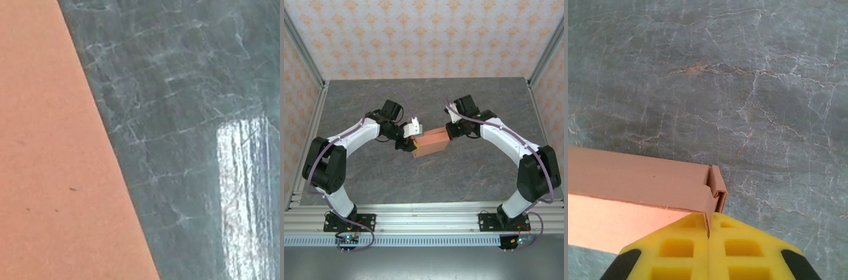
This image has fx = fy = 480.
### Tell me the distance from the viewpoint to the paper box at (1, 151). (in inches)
Somewhere near 3.1 inches.

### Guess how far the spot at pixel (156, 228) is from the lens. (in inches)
Somewhere near 8.2 inches.

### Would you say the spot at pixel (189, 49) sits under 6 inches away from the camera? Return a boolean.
False

